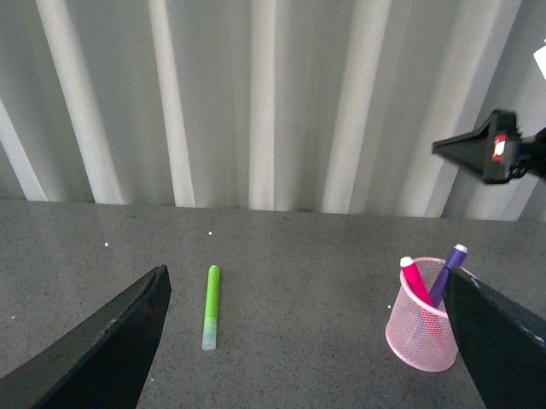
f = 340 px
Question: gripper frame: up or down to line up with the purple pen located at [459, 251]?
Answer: In the tool frame, the vertical direction toward the purple pen located at [459, 251] is down.

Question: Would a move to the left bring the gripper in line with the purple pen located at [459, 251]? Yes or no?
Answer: No

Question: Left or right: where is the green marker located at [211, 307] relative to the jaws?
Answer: Going by the photo, left.

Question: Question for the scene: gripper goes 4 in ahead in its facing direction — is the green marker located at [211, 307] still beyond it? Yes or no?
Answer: Yes

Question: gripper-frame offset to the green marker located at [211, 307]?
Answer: Move the gripper 3.5 in to the left, 10.2 in down and 9.5 in forward.

